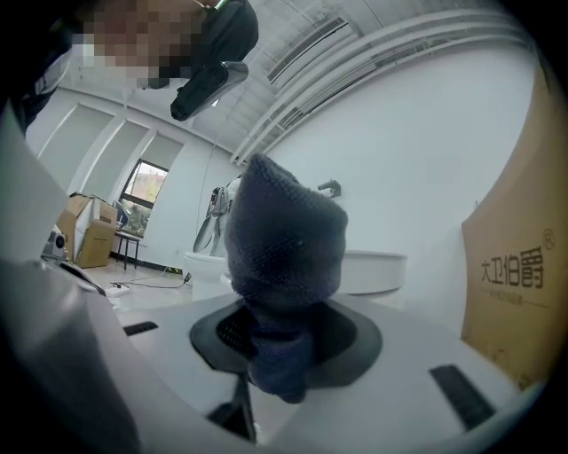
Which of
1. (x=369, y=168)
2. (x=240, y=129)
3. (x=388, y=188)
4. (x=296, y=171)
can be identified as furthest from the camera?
(x=240, y=129)

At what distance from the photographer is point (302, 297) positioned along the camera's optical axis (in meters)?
0.06

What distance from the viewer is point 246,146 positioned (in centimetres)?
235.6

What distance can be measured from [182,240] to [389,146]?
289.2 centimetres

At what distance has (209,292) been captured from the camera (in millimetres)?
931

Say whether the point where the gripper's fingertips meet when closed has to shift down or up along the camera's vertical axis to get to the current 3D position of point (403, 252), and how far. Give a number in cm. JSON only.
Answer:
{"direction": "down", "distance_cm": 9.4}

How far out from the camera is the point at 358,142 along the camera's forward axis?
0.97 meters

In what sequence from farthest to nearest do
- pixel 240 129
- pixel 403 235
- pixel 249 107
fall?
pixel 240 129, pixel 249 107, pixel 403 235

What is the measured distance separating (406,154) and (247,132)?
8.869 feet

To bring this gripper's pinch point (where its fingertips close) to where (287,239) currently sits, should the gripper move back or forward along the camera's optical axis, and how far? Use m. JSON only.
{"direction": "back", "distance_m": 0.052}

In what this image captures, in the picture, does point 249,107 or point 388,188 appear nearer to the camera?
point 388,188

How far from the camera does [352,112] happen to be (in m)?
1.09

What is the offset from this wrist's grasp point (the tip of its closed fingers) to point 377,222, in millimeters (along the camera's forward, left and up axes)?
(637, -551, 72)

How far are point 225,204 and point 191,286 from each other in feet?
3.64

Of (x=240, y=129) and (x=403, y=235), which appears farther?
(x=240, y=129)

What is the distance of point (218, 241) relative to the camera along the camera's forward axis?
4.491 feet

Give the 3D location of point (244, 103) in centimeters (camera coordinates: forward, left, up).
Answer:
(173.2, 75.1, 204.9)

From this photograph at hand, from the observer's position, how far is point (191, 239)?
200.5 centimetres

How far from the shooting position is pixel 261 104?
176.4 centimetres

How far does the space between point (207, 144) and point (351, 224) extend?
317.2 centimetres

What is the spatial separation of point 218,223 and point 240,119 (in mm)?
2086

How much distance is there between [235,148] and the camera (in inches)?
103.22

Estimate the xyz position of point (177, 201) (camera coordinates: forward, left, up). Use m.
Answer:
(1.926, 1.933, 0.409)

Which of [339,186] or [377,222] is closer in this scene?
[377,222]

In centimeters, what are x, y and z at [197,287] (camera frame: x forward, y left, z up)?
(92.1, 75.5, -51.6)

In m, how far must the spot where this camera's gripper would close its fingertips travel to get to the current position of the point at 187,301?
1.33

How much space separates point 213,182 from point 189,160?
25.57 inches
